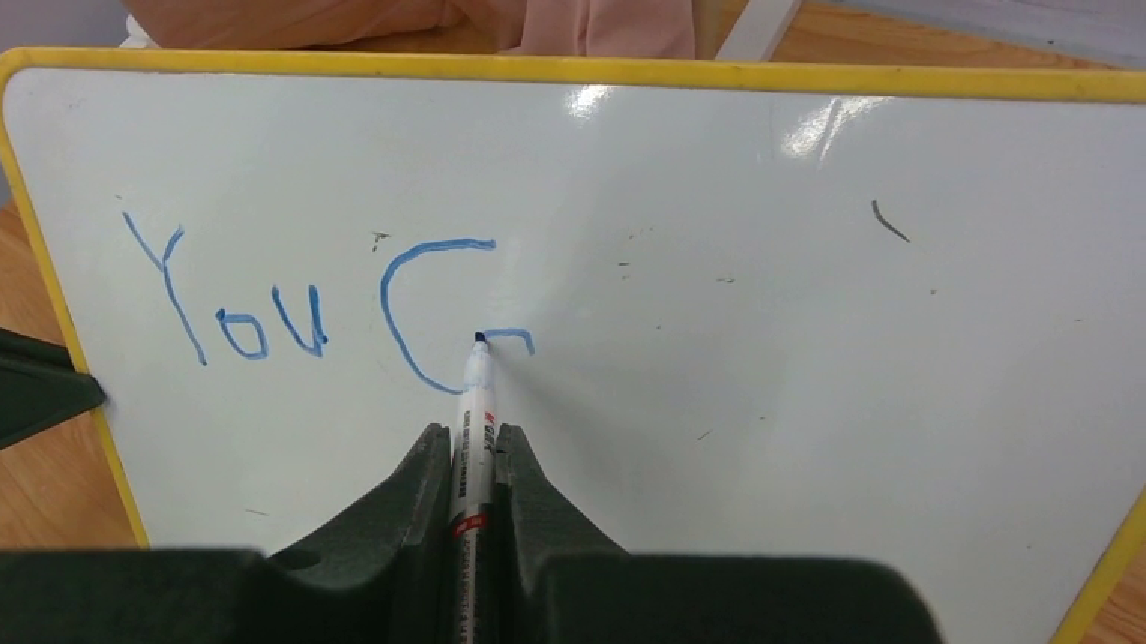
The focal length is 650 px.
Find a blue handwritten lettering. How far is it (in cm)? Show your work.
Location: (224, 315)
Opposite edges: (234, 313), (257, 359)
Span in pixels = √((257 − 234)² + (359 − 313)²) = 51 px
Actual span ≈ 1.7 cm
Distance from the camera = focal length × actual span ÷ span in pixels = 650 × 1.7 ÷ 51 = 21.7 cm
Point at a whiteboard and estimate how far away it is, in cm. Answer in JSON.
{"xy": [802, 285], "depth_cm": 16.3}
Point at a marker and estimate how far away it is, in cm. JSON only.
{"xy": [470, 476], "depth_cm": 12.0}
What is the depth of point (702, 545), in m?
0.208
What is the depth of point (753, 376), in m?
0.177
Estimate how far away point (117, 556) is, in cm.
3.5
